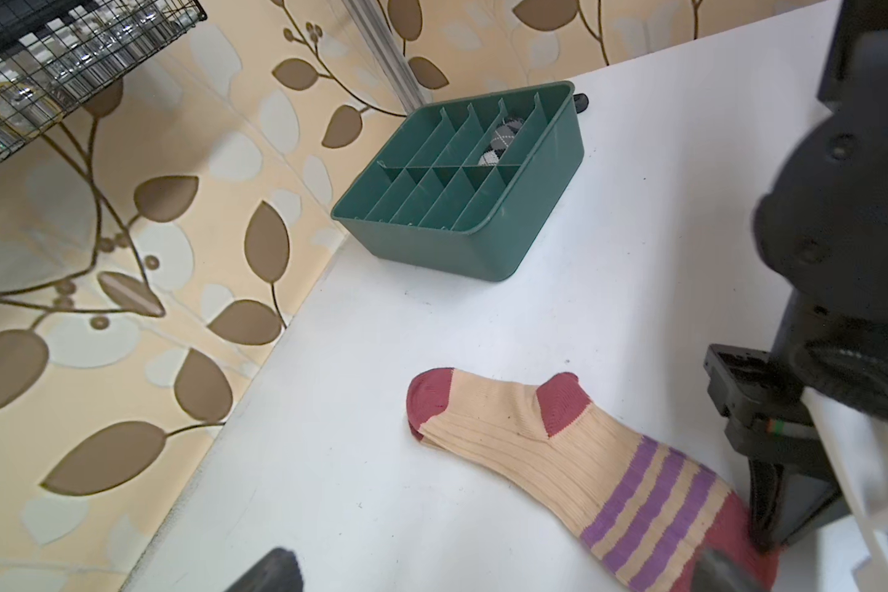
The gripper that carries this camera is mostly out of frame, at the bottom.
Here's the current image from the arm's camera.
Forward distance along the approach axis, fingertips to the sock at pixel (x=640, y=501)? approximately 14.6 centimeters
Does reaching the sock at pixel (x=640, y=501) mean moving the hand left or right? right
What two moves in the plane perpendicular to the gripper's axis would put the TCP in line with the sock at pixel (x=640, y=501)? 10.2 centimeters to the right, 13.5 centimeters down
